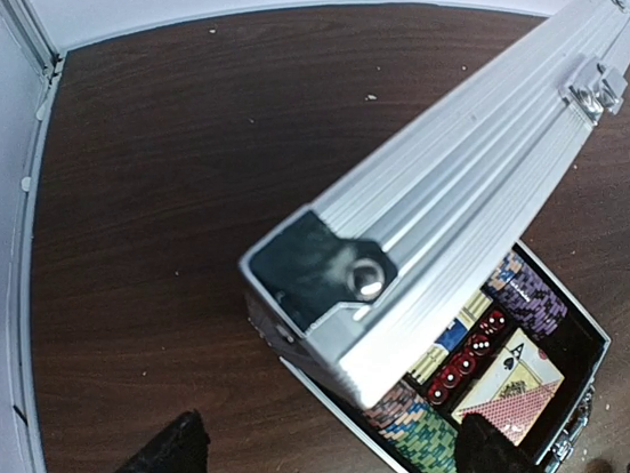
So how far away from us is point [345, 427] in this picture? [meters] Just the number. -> 0.266
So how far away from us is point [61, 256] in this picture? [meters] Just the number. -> 0.303
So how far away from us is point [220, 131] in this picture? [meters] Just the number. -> 0.358
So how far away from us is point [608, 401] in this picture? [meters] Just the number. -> 0.275
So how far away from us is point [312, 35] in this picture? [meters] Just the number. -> 0.419
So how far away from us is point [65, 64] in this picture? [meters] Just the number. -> 0.394
